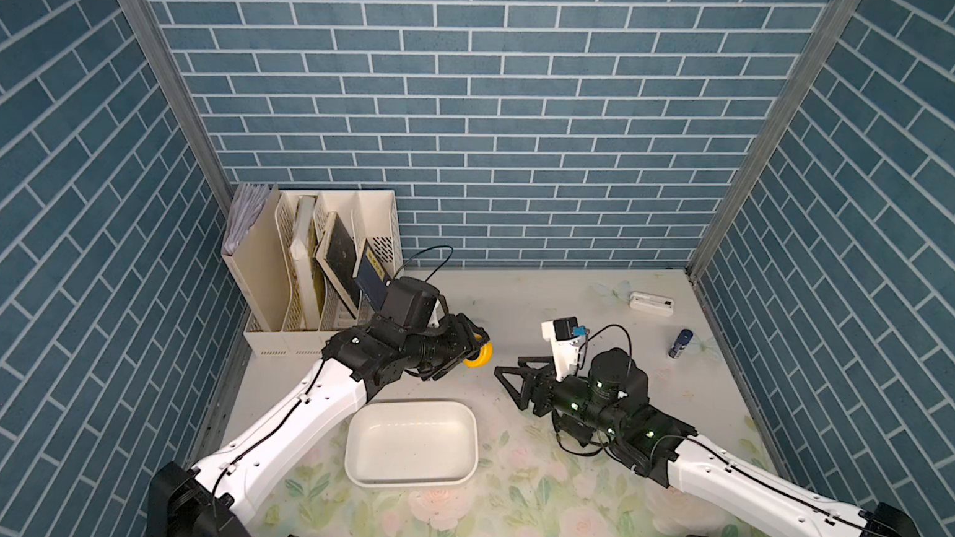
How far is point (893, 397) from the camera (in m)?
0.70
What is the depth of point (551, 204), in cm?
111.2
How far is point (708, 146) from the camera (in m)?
1.00
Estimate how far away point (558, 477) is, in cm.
88.1
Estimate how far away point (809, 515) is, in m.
0.46
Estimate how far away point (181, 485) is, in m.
0.41
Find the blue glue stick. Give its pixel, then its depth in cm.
(685, 335), 99.2 cm
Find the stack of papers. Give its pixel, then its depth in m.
(249, 200), 0.944 m
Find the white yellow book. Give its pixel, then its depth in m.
(307, 251), 0.898 m
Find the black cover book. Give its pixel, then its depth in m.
(336, 256), 1.009 m
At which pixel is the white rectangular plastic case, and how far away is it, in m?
(658, 305), 1.138 m
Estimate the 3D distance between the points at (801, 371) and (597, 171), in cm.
58.5
